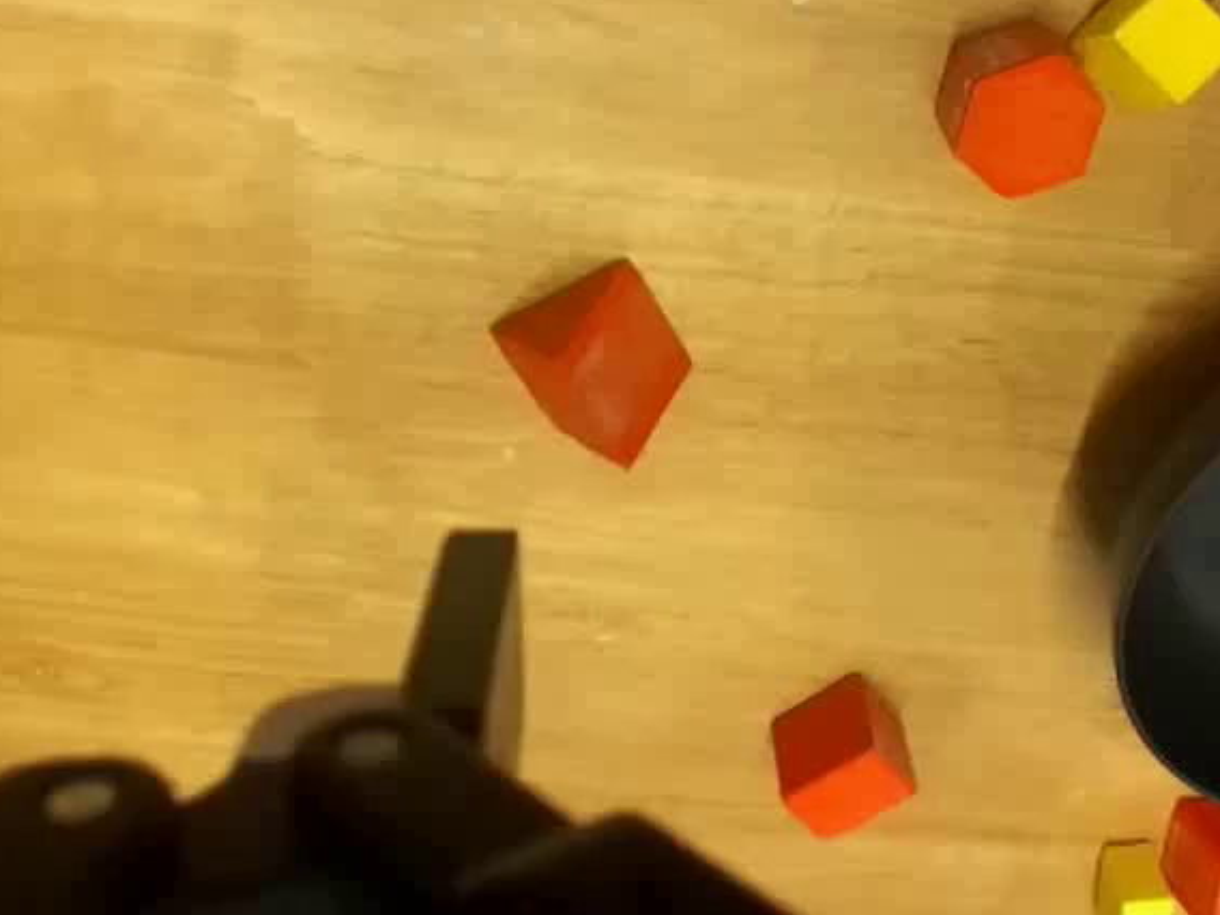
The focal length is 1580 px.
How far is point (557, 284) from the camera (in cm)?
44.8
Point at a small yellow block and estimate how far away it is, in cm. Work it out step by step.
Position in the image: (1154, 46)
Endpoints: (1110, 0), (1198, 89)
Apparent size = √((1198 − 1110)² + (89 − 0)²) = 125 px
True size ≈ 3.2 cm
Depth = focal length × true size / apparent size = 1580 × 3.2 / 125 = 40.4 cm
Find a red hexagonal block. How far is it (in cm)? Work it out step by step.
Position in the image: (1021, 104)
Endpoints: (969, 35), (1064, 181)
Apparent size = √((1064 − 969)² + (181 − 35)²) = 174 px
True size ≈ 4.5 cm
Depth = focal length × true size / apparent size = 1580 × 4.5 / 174 = 40.9 cm
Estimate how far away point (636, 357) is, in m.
0.439
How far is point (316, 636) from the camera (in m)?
0.512
